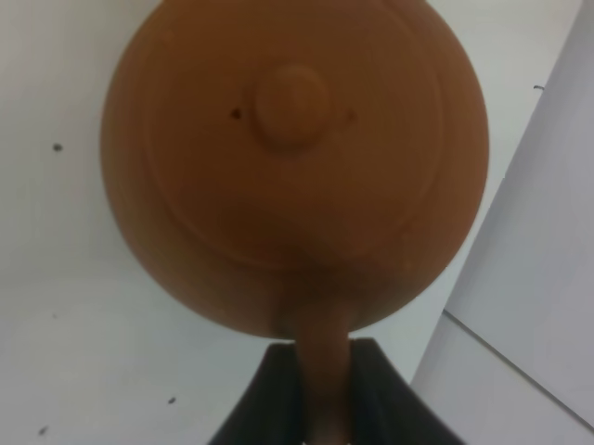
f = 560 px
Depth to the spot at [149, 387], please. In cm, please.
28.3 centimeters

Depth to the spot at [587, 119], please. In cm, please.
34.4 centimeters

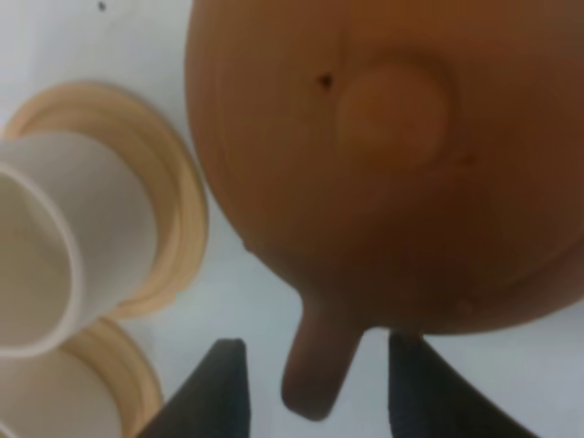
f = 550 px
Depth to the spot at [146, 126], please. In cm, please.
15.0 centimeters

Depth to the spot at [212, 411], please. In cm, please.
8.7 centimeters

